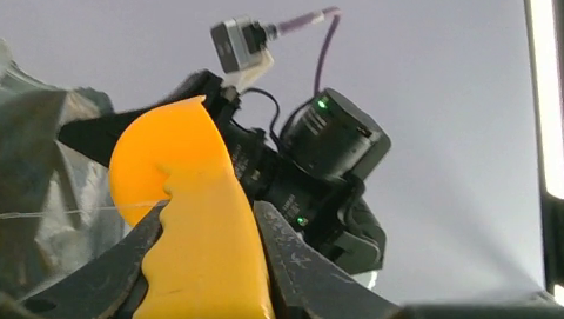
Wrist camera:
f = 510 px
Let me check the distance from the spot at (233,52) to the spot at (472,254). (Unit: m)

About 0.775 m.

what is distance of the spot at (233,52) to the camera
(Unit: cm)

About 39.4 cm.

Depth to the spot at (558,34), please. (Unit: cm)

About 230.4 cm.

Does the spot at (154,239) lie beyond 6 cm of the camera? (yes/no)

Yes.

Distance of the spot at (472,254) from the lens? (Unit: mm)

About 1007 mm.

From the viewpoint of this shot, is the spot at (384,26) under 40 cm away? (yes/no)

No.

